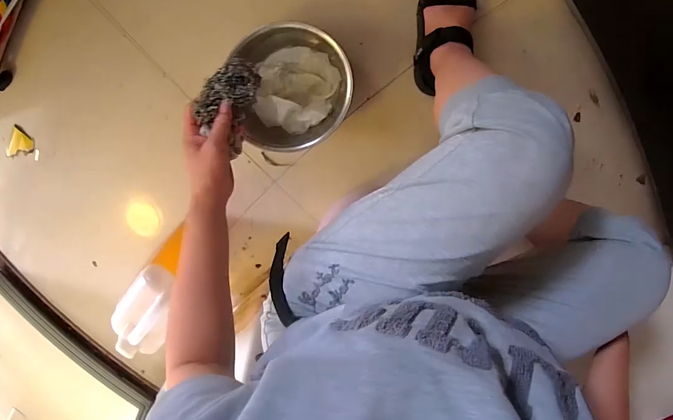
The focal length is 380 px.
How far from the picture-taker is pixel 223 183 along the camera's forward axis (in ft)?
1.336

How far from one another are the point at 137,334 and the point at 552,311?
0.640m

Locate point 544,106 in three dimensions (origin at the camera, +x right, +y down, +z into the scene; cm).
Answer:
(18.2, -10.0, 29.7)

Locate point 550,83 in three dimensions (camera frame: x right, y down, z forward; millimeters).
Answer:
(422, -280, 662)

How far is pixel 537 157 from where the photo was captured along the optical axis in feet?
0.921

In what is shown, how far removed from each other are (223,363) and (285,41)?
1.769ft

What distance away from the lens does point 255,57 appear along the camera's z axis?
618 millimetres

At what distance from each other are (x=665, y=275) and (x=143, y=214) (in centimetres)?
102.6

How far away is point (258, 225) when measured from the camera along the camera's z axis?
0.810 meters

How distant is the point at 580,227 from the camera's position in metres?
0.423

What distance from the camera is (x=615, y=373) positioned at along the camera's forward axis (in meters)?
0.357

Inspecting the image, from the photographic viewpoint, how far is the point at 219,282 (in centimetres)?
38.7

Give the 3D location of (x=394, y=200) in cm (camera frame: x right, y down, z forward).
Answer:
(5.6, -0.9, 36.7)

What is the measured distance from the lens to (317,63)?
642 millimetres

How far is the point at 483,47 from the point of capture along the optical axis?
65.8cm
